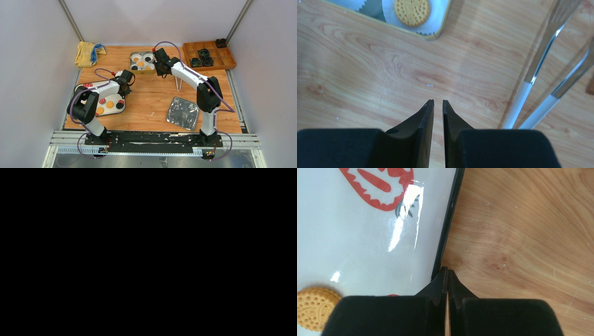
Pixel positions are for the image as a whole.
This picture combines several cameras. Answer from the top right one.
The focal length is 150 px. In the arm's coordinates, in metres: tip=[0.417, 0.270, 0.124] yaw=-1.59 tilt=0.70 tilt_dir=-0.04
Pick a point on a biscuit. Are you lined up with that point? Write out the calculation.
Biscuit: pixel (412, 12)
Going straight down, the gripper lands at: (439, 84)
Offset right in the picture ≈ -0.036 m
Offset up in the picture ≈ 0.104 m
Picture right, in the arm's axes = (cos(yaw), sin(yaw)) = (cos(-1.59), sin(-1.59)) = (-0.019, -1.000)
Picture up, in the arm's axes = (-sin(yaw), cos(yaw)) = (1.000, -0.019)
Move = offset right · picture right + offset up · picture up = -0.036 · (-0.019, -1.000) + 0.104 · (1.000, -0.019) = (0.105, 0.034) m
Goal = tip + move = (0.417, 0.270) + (0.105, 0.034) = (0.522, 0.304) m
Distance to move = √(0.105² + 0.034²) = 0.110 m
Lined up (within 0.02 m)? 0.110 ≥ 0.02, so no
